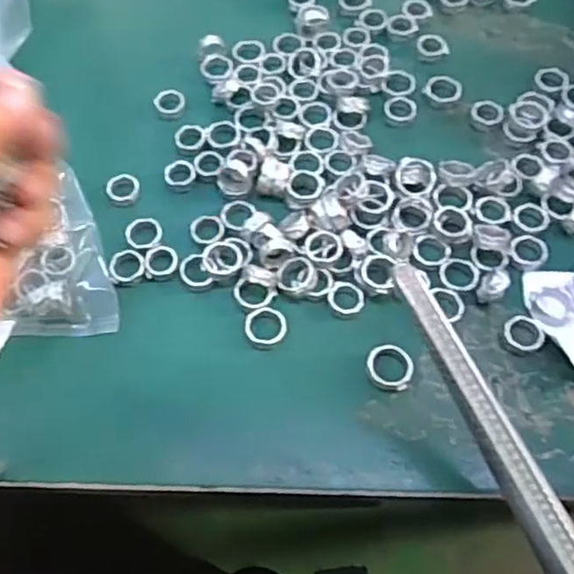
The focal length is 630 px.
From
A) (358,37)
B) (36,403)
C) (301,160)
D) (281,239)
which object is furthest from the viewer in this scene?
(358,37)

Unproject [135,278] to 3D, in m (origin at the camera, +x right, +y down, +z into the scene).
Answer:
(-0.093, -0.005, 0.372)

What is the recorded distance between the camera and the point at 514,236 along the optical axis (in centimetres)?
39.8

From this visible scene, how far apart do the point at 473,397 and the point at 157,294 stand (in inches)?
7.24

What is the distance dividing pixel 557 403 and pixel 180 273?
0.715 feet

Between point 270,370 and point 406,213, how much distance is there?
13.4 centimetres

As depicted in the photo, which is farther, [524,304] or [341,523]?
[341,523]

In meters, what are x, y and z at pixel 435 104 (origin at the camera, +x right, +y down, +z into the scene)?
(0.098, -0.125, 0.447)

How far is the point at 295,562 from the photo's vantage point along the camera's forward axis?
0.984m

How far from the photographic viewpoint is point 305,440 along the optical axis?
1.107 ft

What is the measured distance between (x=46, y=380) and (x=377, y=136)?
26.6 cm

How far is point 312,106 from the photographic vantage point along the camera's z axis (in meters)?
0.438

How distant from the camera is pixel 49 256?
366mm

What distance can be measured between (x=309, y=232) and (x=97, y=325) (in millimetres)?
137

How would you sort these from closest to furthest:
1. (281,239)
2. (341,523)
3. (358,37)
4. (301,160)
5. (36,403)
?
(36,403), (281,239), (301,160), (358,37), (341,523)

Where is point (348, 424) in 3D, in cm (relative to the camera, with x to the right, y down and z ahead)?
(3.0, 7.3, 34.5)

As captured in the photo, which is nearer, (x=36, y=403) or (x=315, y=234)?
(x=36, y=403)

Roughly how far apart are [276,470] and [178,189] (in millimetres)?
190

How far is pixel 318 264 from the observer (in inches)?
14.72

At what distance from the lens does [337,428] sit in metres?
0.342

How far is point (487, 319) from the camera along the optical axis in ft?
1.239

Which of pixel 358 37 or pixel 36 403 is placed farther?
pixel 358 37

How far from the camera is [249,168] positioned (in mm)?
399
